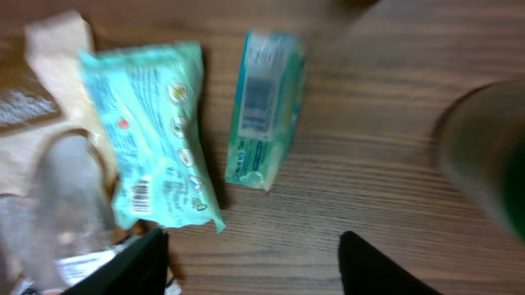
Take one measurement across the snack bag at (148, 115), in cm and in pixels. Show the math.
True size: about 12.3 cm
Opposite edges: (139, 47), (163, 225)
Size in the image = sqrt((163 - 139)^2 + (225 - 47)^2) = 180 px
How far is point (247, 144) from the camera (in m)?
0.13
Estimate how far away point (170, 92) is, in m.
0.15
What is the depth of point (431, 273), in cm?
18.1
